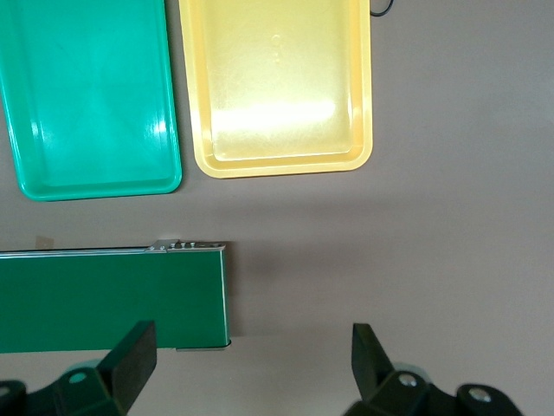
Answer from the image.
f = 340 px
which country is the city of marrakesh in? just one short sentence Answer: marrakesh is in morocco.
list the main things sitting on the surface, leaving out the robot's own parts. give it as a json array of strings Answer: ["green tray", "yellow tray", "flat green panel with a metal edge"]
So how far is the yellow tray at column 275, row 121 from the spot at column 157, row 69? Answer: About 19.4cm, straight-line.
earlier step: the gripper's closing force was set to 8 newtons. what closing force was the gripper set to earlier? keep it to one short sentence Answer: the closing force was set to 8 newtons.
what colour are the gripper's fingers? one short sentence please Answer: the gripper's fingers are black.
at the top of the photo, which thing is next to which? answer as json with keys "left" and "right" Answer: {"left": "green tray", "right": "yellow tray"}
